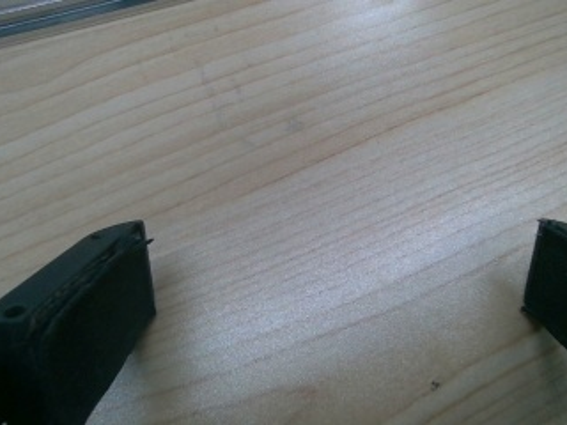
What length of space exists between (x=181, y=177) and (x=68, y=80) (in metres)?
0.060

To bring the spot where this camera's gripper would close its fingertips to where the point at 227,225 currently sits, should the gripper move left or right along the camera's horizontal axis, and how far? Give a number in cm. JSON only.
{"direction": "left", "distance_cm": 2.9}

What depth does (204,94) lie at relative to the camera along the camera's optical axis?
5.07 inches

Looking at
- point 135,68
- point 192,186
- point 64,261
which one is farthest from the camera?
point 135,68

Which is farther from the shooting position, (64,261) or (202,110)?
(202,110)

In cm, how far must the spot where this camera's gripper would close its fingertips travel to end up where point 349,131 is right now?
3.4

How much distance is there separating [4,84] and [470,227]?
0.158m

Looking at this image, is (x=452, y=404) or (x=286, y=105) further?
(x=286, y=105)

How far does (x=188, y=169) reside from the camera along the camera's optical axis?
11.6cm

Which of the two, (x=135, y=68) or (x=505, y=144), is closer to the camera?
(x=505, y=144)

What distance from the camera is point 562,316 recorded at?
75 millimetres

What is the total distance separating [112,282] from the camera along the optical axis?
0.231ft

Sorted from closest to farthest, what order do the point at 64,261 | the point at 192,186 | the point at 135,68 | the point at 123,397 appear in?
the point at 64,261 → the point at 123,397 → the point at 192,186 → the point at 135,68

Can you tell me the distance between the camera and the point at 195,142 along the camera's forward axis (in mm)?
120

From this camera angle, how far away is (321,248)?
0.103 meters

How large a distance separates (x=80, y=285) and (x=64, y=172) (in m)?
0.068

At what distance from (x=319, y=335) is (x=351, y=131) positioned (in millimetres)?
62

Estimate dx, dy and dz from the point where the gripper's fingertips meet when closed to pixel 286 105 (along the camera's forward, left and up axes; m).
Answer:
(0.012, 0.013, 0.042)

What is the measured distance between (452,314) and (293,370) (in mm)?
42

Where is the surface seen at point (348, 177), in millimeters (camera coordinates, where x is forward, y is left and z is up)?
(112, -19, 10)

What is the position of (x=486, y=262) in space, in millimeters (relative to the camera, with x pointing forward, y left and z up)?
(99, -53, -13)

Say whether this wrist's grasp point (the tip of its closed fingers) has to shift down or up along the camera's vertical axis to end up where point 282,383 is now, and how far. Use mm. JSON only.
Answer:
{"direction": "down", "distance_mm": 32}

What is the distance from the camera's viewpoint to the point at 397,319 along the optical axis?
0.308ft

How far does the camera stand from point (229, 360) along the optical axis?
0.092 meters

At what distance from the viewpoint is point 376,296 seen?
0.317ft

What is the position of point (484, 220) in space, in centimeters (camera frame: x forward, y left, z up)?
(10.4, -5.6, -0.2)

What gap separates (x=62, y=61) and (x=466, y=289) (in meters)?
0.151
